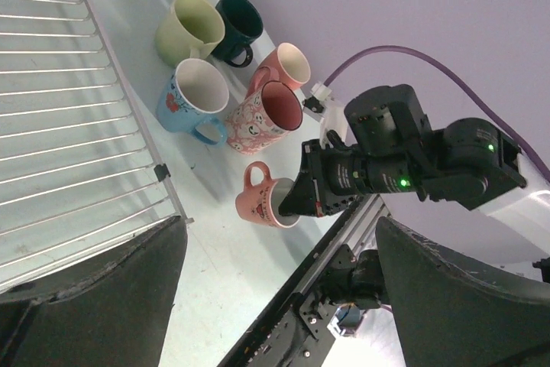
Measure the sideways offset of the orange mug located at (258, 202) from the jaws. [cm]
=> 3.3 cm left.
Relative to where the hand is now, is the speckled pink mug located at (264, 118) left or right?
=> Left.
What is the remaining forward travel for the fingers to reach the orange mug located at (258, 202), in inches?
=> About 7.7 in.
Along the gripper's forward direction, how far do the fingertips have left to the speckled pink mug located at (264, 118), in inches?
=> About 12.4 in.
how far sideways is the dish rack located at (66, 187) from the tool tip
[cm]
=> 26.0 cm left.
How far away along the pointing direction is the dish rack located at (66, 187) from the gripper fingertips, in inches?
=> About 6.6 in.
